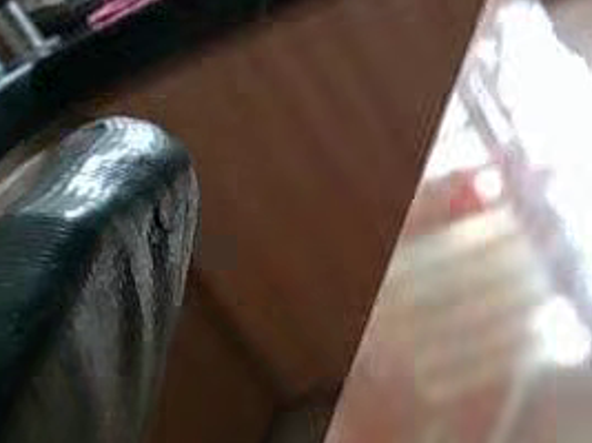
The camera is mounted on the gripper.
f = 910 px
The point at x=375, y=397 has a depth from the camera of 35.5 cm.
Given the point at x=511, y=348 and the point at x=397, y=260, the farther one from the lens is the point at x=397, y=260.
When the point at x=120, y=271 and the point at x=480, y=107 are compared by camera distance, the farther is the point at x=480, y=107.
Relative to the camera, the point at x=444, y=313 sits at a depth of 37.8 cm.
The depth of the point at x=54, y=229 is 7.9 cm.
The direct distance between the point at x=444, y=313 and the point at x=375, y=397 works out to 4.9 cm.
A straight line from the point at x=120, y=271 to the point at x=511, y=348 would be 26.9 cm long.
